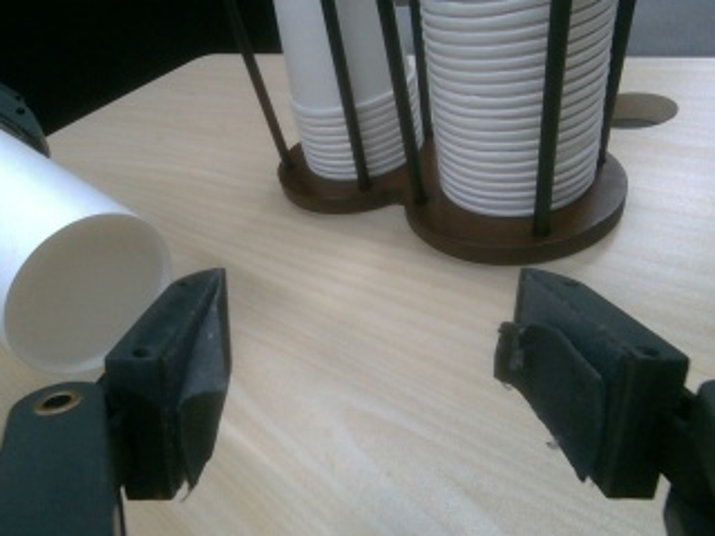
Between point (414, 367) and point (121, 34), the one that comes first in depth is point (414, 367).
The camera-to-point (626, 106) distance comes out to 12 in.
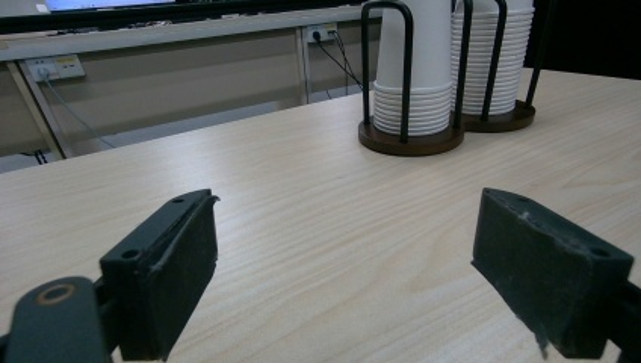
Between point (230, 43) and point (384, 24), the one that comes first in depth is point (384, 24).
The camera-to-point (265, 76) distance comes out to 65 in.
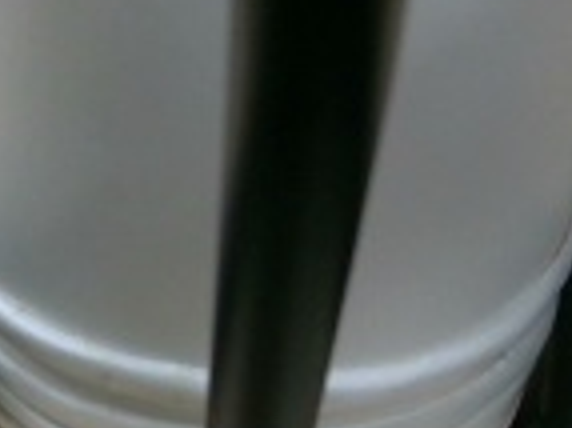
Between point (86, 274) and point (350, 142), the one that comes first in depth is point (350, 142).
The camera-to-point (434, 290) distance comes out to 3 in.
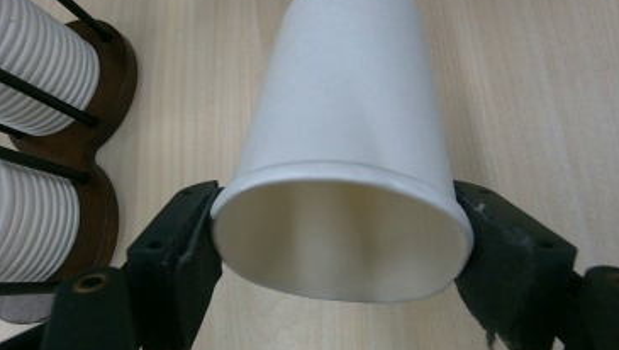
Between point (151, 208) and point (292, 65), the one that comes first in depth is point (292, 65).
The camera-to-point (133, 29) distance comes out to 10 in.
